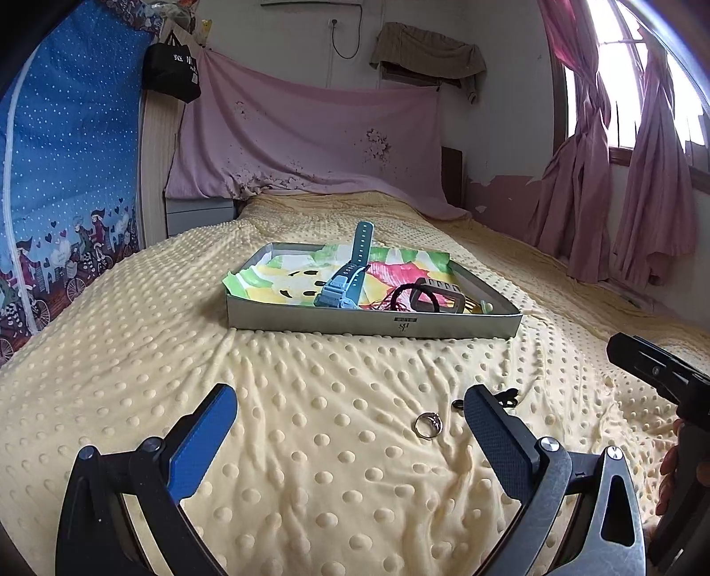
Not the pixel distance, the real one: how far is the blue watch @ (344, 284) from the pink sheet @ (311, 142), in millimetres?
1591 mm

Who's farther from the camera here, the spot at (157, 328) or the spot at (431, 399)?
The spot at (157, 328)

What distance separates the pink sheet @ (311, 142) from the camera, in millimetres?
1467 mm

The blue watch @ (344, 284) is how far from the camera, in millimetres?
267 mm

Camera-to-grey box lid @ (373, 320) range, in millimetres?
267 mm

